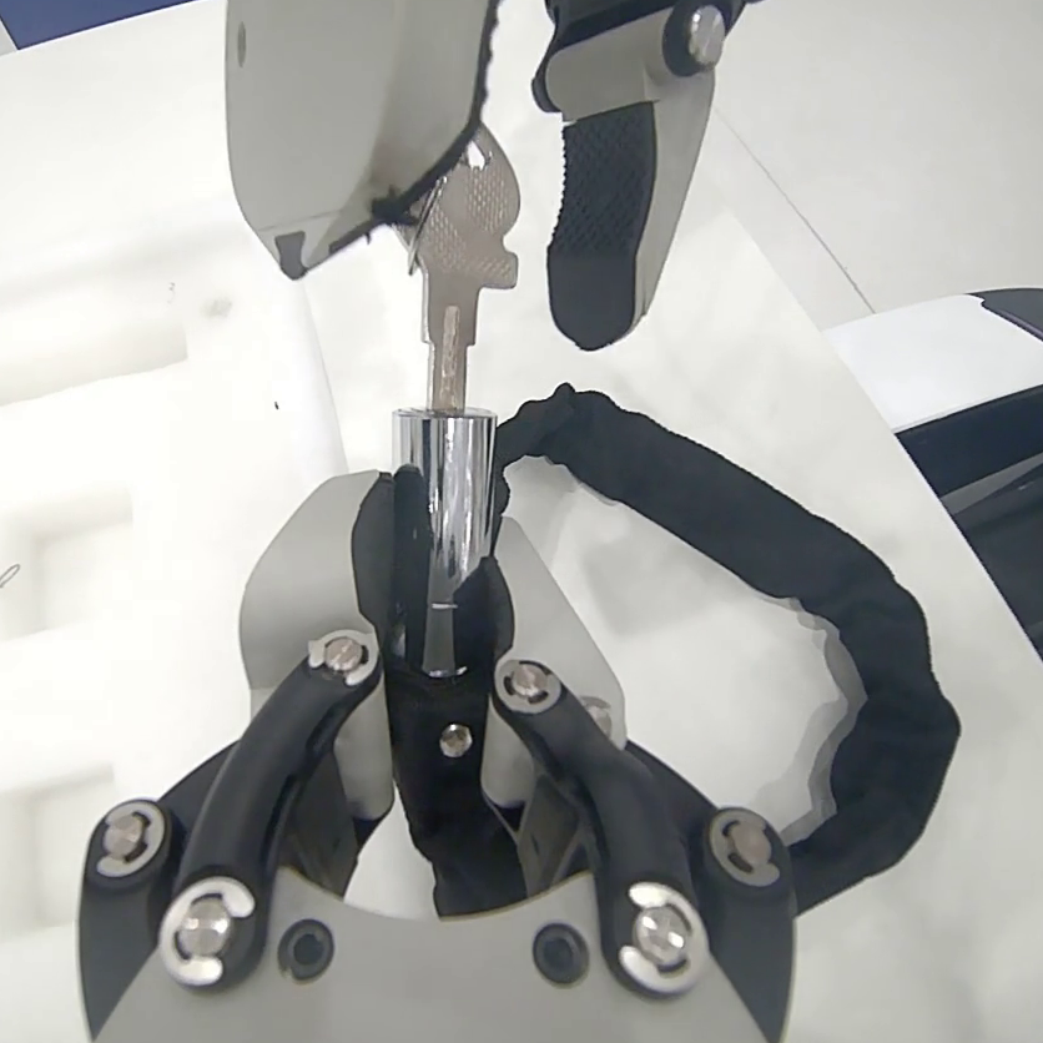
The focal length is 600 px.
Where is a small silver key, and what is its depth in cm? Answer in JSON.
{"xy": [457, 247], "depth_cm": 10.0}
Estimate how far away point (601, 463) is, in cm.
22.3
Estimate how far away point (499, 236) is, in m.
0.10
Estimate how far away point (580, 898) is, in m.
0.06
